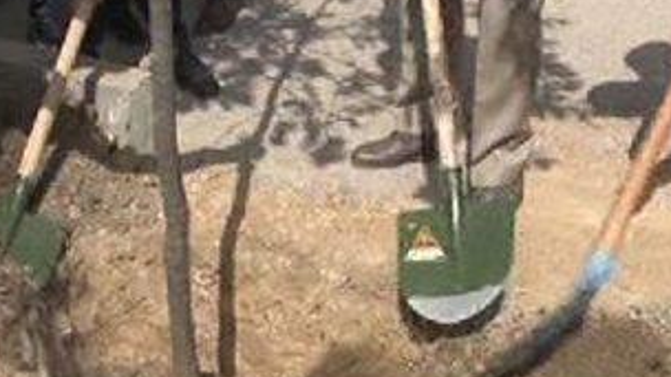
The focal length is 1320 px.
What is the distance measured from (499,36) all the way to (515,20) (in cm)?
8

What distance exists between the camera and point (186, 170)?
5.11m

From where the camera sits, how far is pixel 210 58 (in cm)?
600

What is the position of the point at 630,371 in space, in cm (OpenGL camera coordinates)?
(91, -57, -407)

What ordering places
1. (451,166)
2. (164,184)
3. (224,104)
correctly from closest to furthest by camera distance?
(164,184)
(451,166)
(224,104)

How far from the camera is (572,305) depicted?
414 cm

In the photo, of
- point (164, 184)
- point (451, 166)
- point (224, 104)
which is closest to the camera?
point (164, 184)

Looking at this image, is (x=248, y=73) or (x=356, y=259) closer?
(x=356, y=259)

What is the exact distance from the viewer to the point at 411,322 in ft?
14.8

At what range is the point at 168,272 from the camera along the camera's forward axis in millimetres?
3974

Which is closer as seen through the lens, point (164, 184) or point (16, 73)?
point (164, 184)

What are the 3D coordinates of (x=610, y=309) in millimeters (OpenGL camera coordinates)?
(911, -403, -4361)

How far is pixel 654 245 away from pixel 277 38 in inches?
86.7

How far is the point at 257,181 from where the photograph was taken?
507 centimetres

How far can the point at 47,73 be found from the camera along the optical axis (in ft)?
16.7

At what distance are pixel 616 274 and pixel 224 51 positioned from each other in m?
2.32

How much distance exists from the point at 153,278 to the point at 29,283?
1.53ft

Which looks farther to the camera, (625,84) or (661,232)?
(625,84)

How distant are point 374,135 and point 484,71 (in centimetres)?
80

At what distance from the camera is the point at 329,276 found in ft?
15.5

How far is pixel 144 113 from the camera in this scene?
513 centimetres

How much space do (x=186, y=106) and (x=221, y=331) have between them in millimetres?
1160

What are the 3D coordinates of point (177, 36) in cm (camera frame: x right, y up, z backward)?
(-68, 65, -568)
